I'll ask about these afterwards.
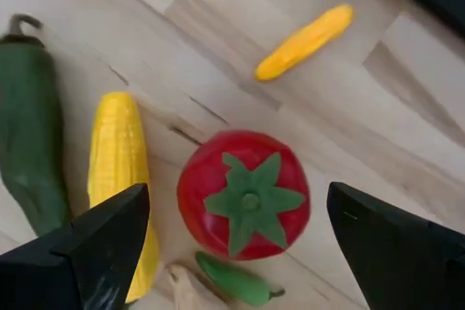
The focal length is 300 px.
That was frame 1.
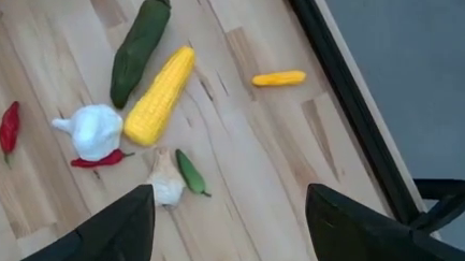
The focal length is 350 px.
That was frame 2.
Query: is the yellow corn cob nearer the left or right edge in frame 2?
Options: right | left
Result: left
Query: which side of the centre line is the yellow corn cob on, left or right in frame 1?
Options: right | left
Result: left
